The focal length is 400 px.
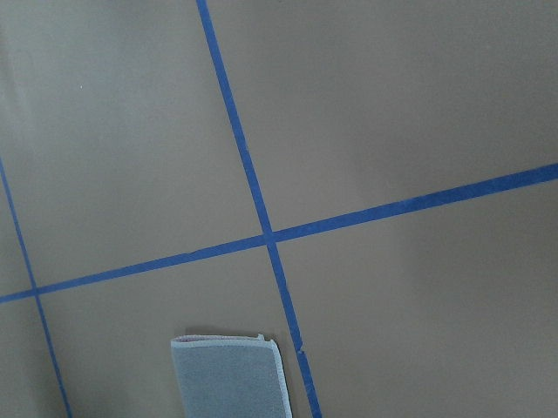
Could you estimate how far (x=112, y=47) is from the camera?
427 millimetres

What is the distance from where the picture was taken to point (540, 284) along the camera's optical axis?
0.877ft

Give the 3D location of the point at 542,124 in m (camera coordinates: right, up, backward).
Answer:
(0.168, 0.054, -0.256)

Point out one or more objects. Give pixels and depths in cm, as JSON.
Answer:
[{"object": "towel", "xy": [232, 374], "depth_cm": 39.8}]

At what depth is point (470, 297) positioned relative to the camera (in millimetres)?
289

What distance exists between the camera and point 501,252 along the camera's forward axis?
0.28 meters

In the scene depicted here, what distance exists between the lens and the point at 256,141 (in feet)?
1.17

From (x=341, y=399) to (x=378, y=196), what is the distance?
0.18 m

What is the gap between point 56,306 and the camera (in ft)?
1.75

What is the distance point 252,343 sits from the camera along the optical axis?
38.0 cm

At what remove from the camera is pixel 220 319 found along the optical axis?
401 millimetres

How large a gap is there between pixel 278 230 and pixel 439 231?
0.436 ft

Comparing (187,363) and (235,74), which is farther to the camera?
(187,363)

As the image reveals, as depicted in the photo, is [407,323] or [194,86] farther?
[194,86]

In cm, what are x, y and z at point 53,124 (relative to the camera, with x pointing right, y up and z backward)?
(-27.2, 10.3, -49.0)

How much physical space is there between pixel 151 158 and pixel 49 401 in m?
0.41

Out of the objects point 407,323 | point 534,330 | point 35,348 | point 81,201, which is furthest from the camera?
point 35,348

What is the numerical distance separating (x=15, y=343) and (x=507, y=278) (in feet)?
2.14
